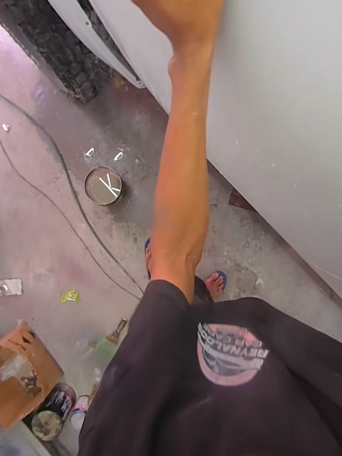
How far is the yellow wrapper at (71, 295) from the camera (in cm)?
153.4
